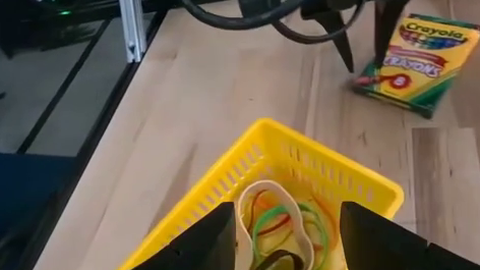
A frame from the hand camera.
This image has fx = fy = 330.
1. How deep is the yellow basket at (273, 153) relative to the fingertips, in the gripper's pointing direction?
137 mm
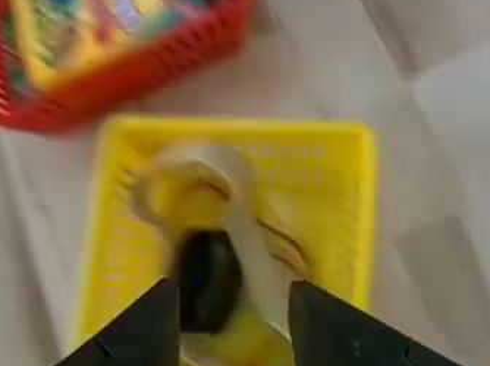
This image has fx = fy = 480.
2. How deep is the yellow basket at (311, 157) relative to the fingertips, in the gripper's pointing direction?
103 mm
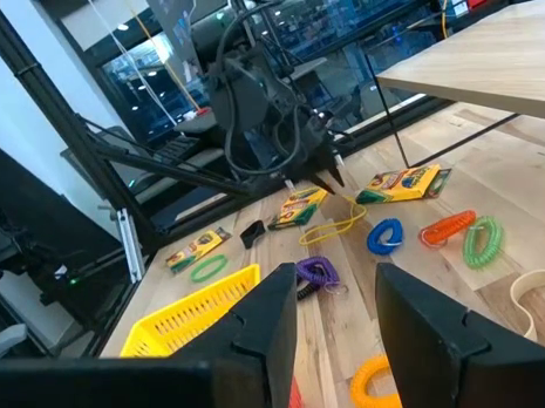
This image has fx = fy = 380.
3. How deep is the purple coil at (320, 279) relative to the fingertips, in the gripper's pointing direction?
253 mm
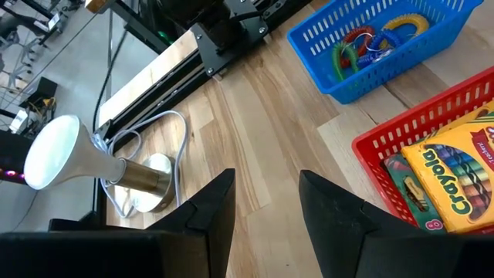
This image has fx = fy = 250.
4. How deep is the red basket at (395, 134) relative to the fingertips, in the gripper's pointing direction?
112 mm
